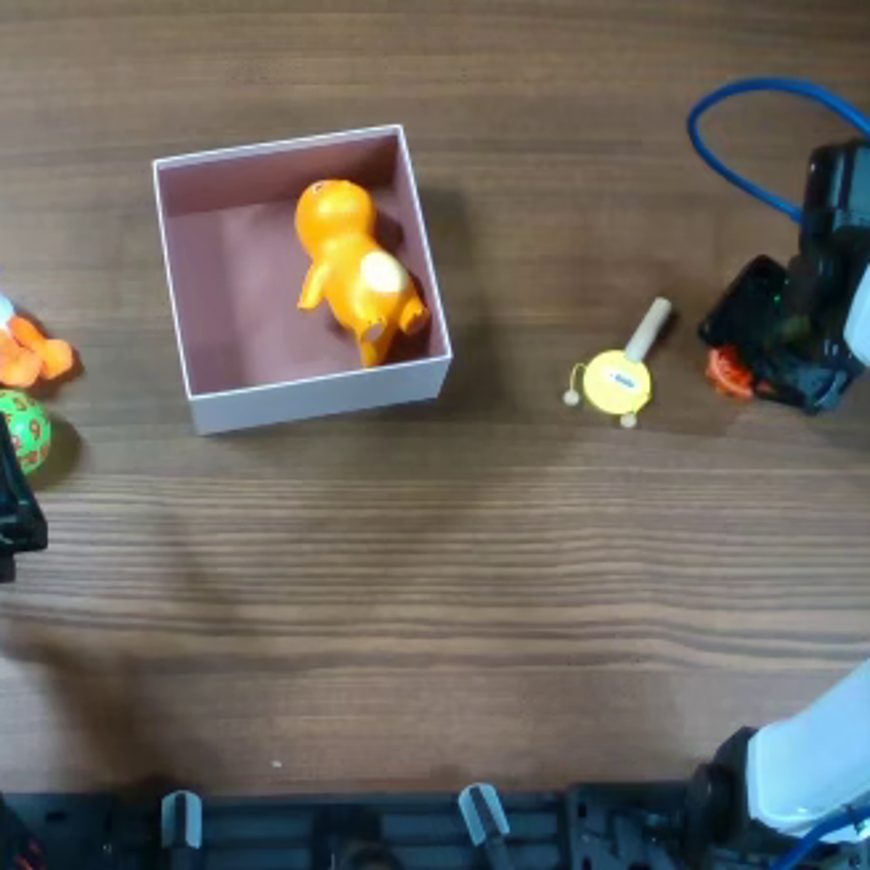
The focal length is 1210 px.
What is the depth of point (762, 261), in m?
0.846
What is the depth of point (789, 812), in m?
0.651
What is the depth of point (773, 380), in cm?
84.5
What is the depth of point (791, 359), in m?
0.802
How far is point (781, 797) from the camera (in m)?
0.650
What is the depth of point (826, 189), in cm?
75.2
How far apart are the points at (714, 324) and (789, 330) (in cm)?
7.4
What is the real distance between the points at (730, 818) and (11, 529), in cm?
45.0
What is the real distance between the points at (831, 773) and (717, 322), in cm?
34.0
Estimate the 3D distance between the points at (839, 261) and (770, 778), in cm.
28.7
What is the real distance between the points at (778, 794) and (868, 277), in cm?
28.2
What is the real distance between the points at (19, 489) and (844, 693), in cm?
47.1
